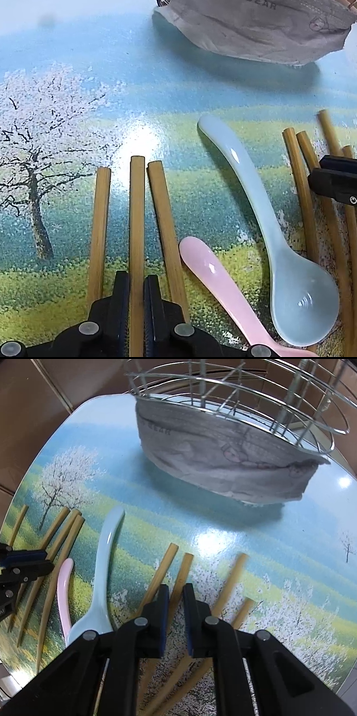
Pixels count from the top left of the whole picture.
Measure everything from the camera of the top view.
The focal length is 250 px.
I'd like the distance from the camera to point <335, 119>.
about 18.5 cm

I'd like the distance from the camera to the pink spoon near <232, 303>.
about 13.6 cm

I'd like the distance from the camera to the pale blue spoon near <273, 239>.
about 14.6 cm

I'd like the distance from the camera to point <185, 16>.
about 13.8 cm

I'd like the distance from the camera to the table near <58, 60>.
about 15.9 cm

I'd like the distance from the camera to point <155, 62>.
about 17.5 cm

